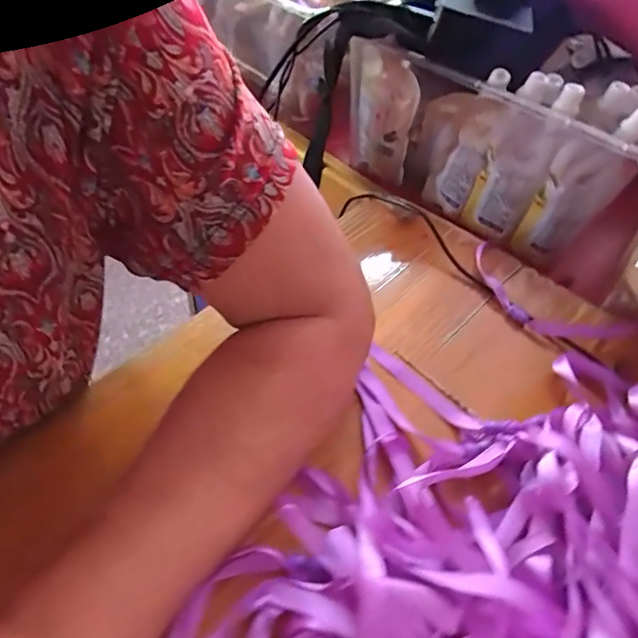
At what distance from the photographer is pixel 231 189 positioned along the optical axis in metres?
0.217

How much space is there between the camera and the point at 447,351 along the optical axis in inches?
15.82

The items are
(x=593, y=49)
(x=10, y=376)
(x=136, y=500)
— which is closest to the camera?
(x=136, y=500)

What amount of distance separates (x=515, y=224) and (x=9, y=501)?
0.449m

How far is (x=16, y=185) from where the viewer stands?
0.189 m

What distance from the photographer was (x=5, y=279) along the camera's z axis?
0.205 metres

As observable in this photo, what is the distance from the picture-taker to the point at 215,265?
23.4cm

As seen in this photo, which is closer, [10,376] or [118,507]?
[118,507]

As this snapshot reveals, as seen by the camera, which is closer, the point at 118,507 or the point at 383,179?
the point at 118,507

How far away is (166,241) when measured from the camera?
8.96 inches

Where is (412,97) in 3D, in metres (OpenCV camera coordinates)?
(0.086, -0.204, 0.451)

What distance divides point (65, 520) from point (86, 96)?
23.7 cm

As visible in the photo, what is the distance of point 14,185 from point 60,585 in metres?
0.157

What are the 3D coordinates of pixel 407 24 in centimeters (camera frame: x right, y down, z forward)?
(7.7, -25.7, 42.7)

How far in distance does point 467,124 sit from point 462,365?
0.216 metres

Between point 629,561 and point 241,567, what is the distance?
17.8 cm

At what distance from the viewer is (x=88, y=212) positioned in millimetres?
222

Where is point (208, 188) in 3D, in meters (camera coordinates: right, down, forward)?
(-0.048, -0.057, 0.214)

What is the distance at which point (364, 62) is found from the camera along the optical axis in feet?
1.550

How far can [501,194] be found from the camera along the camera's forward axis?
0.450m

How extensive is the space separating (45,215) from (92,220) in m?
0.027

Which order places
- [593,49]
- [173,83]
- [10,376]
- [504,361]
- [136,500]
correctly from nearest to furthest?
[173,83]
[136,500]
[10,376]
[504,361]
[593,49]

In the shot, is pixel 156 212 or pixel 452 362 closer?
pixel 156 212
